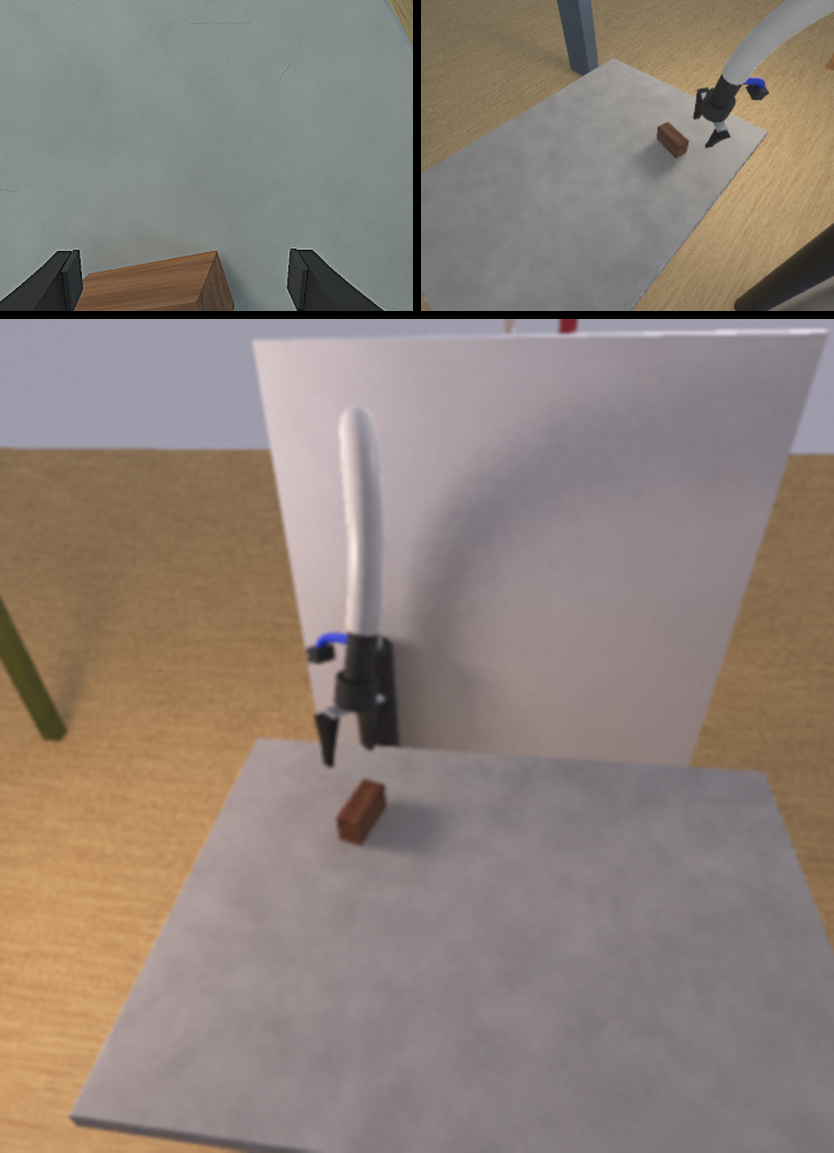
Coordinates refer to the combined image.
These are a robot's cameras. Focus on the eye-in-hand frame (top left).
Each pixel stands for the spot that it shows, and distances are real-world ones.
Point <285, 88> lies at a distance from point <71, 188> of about 13.4cm.
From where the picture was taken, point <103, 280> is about 21.9cm away.
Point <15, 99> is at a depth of 22.0cm.
